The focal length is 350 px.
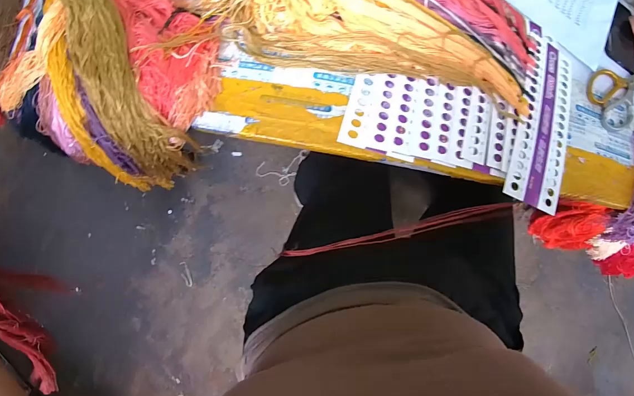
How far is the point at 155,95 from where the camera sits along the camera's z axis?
34.9cm

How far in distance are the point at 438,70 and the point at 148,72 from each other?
34.1 cm

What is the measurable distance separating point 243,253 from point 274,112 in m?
0.70

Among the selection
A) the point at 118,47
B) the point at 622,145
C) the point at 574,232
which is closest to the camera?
the point at 118,47

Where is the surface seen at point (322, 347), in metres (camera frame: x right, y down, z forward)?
(0.003, 0.119, 0.254)

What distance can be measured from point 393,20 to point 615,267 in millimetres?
933

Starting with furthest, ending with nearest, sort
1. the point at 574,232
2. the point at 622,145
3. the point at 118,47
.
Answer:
the point at 574,232 > the point at 622,145 > the point at 118,47

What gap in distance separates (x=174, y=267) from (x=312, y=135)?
82.5 centimetres

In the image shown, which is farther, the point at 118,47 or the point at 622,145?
the point at 622,145

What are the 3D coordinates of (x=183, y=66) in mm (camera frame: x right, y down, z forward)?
(-158, -148, 356)

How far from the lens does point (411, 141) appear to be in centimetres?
36.7

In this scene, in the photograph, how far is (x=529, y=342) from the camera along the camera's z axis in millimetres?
1080

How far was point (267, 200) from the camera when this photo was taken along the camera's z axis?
1.03 m

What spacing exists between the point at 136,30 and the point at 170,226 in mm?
789

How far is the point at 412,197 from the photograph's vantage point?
3.590 ft

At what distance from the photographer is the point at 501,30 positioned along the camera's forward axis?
36.4 centimetres

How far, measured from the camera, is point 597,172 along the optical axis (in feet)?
1.15

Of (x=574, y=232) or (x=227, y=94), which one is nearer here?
(x=227, y=94)

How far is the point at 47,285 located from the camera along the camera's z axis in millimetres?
1029

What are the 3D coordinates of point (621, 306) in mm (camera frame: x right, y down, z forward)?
(1500, 603, 1154)

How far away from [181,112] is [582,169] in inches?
20.04

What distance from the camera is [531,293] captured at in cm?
105.7

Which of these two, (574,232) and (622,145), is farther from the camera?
(574,232)
